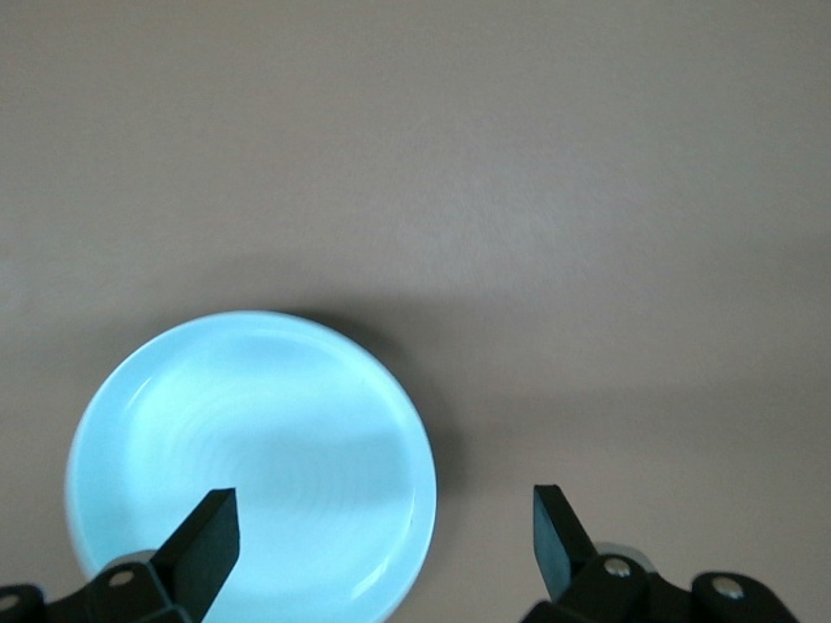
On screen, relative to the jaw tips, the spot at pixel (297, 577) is lower.
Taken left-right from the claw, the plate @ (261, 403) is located 2.8 in left.
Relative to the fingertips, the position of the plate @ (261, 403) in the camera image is higher.
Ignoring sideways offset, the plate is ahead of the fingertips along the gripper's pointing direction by 3.9 in.
